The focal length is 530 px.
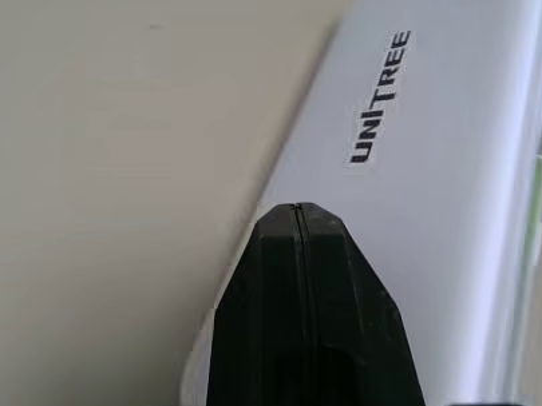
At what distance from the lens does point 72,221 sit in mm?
185

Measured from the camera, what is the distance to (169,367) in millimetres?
165

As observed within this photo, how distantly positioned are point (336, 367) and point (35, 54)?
204 millimetres

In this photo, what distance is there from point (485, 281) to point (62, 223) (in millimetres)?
142

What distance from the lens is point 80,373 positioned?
16.2cm

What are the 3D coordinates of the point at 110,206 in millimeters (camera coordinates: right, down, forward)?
(-58, 1, 189)

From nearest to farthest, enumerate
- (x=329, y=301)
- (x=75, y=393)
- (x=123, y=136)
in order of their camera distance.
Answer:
(x=329, y=301) < (x=75, y=393) < (x=123, y=136)

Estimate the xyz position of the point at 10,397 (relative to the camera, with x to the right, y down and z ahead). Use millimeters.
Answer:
(-79, 59, 157)

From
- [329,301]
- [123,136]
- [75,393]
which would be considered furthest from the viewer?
[123,136]

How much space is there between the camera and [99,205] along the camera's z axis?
0.619ft

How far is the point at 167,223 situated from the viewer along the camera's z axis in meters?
0.19

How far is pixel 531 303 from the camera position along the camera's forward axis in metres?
0.18

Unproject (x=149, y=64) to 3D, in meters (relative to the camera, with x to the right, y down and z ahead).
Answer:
(-0.051, -0.058, 0.221)

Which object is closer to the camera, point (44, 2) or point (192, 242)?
point (192, 242)

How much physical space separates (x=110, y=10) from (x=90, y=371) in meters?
0.16

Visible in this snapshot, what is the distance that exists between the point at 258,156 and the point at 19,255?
0.305 feet

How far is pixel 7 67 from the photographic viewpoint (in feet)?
0.71

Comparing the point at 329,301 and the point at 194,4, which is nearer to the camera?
the point at 329,301

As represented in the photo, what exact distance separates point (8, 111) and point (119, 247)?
7.7 cm

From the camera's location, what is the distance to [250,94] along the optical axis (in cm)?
21.8

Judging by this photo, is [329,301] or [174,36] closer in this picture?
[329,301]

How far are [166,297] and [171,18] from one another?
0.430 ft

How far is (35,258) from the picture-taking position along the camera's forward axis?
0.584 ft
